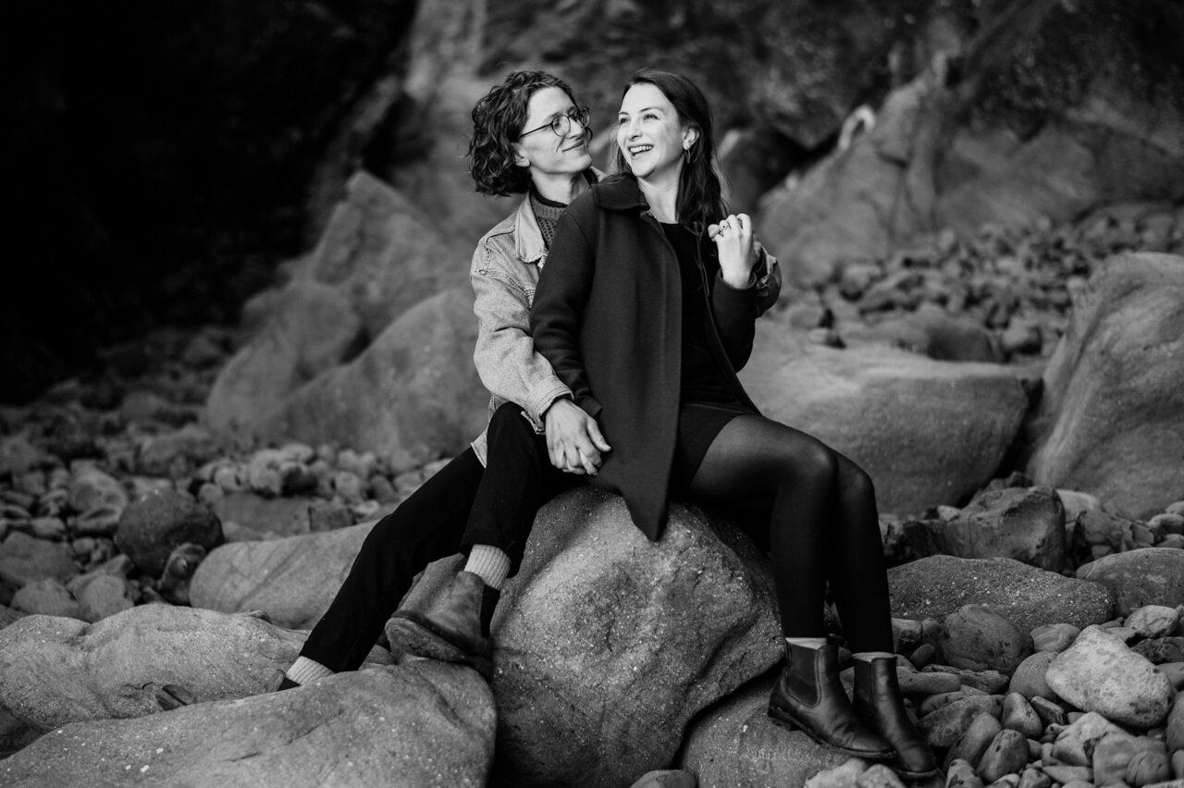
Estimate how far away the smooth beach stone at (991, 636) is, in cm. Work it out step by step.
Endpoints: (939, 640), (1031, 640)
True size ≈ 27.8 cm
Apparent size = 1031 - 939 = 92 px
Focal length ≈ 1270 px
Distance = focal length · true size / apparent size = 1270 · 27.8 / 92 = 383.8 cm
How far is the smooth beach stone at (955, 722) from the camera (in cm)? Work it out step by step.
Endpoints: (925, 737), (998, 699)
True size ≈ 22.4 cm
Apparent size = √((998 - 925)² + (737 - 699)²) = 82 px
Distance = focal length · true size / apparent size = 1270 · 22.4 / 82 = 346.9 cm
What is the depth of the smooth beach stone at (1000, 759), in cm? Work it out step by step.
Endpoints: (1021, 733), (986, 782)
True size ≈ 15.4 cm
Apparent size = √((1021 - 986)² + (782 - 733)²) = 60 px
Distance = focal length · true size / apparent size = 1270 · 15.4 / 60 = 326.0 cm
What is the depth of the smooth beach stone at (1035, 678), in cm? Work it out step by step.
Endpoints: (1008, 690), (1051, 690)
True size ≈ 12.1 cm
Apparent size = 1051 - 1008 = 43 px
Distance = focal length · true size / apparent size = 1270 · 12.1 / 43 = 357.4 cm
